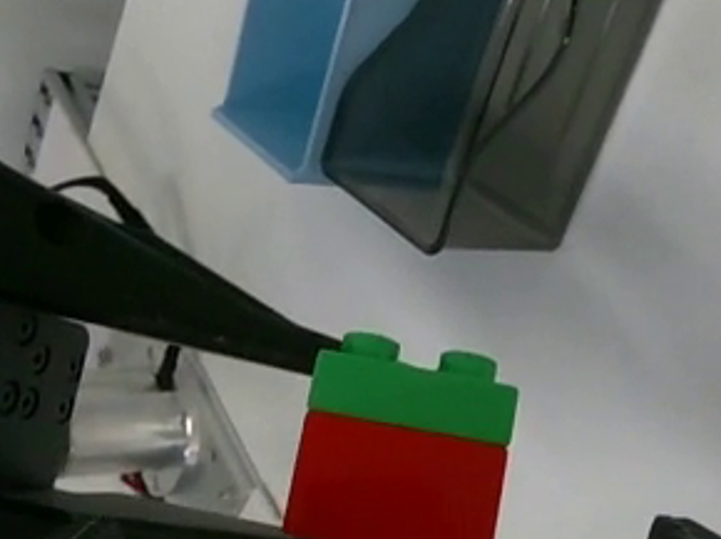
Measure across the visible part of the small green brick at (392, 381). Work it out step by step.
True size ≈ 3.2 cm
Edge pixels: (317, 367), (515, 404)
Size in pixels = √((515 - 317)² + (404 - 367)²) = 201 px
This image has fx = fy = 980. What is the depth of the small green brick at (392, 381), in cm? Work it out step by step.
Depth = focal length × true size / size in pixels = 980 × 3.2 / 201 = 15.6 cm
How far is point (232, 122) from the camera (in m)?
0.415
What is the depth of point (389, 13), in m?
0.364
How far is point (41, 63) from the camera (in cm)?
78.3
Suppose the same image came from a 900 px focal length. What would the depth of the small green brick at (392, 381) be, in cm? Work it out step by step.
Depth = focal length × true size / size in pixels = 900 × 3.2 / 201 = 14.3 cm
